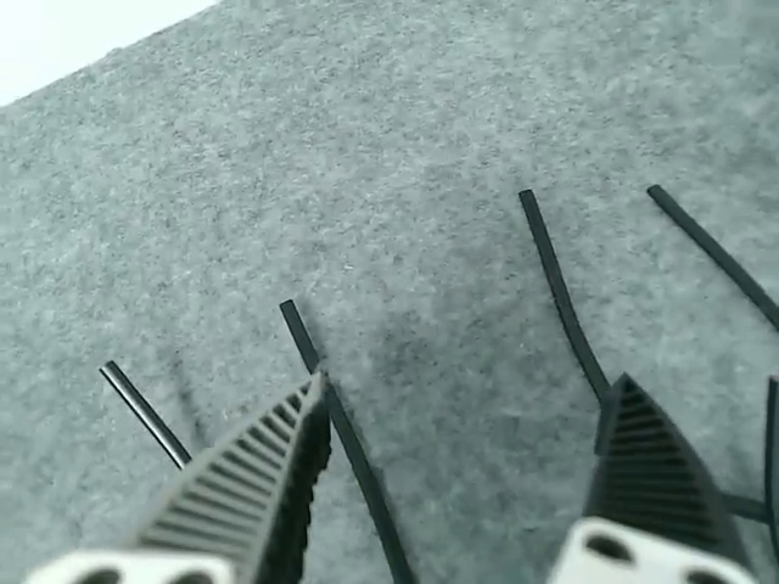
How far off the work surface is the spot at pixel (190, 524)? 10.8 centimeters
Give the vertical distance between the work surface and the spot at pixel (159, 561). 11.5 centimeters
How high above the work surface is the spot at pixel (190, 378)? 0.0 centimeters
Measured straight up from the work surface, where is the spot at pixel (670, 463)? 8.8 centimeters
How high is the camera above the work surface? 18.8 centimeters
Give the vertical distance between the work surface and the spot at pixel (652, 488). 9.2 centimeters
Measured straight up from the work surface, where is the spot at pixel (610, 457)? 8.7 centimeters
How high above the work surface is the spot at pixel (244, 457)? 9.8 centimeters
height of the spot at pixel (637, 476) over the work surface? 9.0 centimeters
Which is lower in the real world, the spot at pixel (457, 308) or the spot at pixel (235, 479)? the spot at pixel (457, 308)
